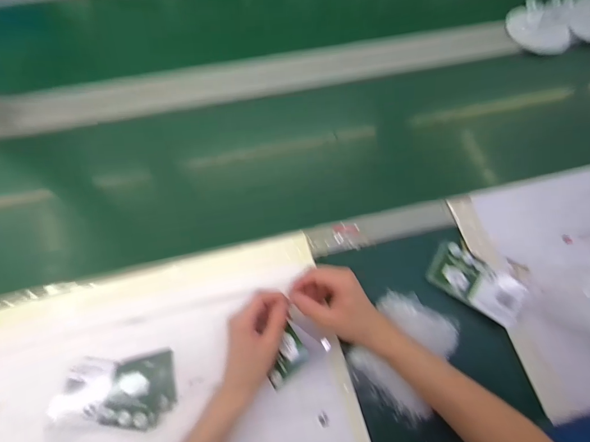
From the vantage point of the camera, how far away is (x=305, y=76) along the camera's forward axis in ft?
2.337

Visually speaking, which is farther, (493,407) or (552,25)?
(552,25)

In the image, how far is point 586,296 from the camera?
450mm

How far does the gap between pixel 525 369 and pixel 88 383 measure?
595 mm

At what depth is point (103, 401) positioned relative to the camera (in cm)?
39.9

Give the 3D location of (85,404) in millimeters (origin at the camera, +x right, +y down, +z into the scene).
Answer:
(-268, 234, 397)

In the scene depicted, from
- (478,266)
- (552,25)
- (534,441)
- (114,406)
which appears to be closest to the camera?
(534,441)

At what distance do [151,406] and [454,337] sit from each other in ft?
1.365

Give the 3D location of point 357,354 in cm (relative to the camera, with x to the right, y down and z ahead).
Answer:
(8.7, 18.6, 43.2)

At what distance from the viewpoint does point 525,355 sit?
441 millimetres

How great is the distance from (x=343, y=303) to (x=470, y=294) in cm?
22.0

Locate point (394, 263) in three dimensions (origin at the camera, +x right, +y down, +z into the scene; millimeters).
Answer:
(216, 92, 677)

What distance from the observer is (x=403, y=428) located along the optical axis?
0.401 metres

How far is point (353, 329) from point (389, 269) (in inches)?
13.00

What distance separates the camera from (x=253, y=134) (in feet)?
2.566

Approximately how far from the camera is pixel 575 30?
0.673m

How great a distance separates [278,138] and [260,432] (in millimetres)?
620

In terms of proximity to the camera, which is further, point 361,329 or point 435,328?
point 435,328

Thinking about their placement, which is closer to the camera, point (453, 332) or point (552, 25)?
point (453, 332)

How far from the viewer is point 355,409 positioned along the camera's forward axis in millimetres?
415

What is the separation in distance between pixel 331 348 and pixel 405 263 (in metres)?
0.294

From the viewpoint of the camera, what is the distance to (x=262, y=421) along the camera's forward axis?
41.2 cm

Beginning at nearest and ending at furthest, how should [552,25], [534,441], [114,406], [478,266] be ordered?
1. [534,441]
2. [114,406]
3. [478,266]
4. [552,25]
